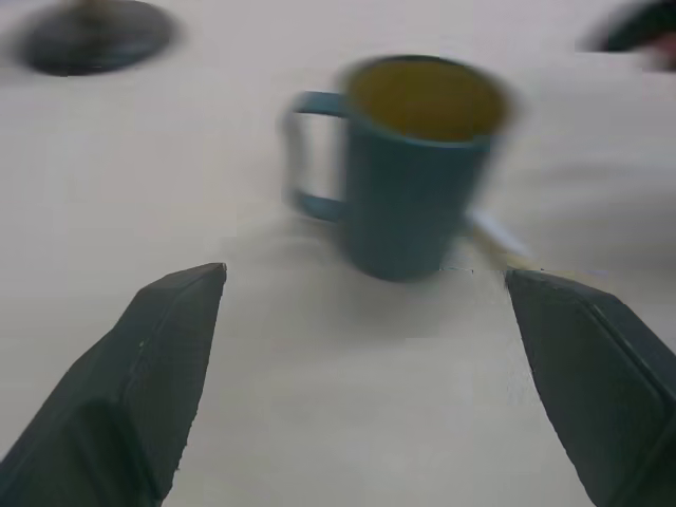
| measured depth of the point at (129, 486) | 6.4 cm |
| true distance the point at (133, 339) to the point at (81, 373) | 0.8 cm |
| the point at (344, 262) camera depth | 24.9 cm |
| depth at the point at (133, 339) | 6.4 cm |
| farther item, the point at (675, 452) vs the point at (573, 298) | The point at (573, 298) |
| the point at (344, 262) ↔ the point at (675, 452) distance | 19.9 cm |
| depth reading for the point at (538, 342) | 8.8 cm |
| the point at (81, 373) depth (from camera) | 6.0 cm |
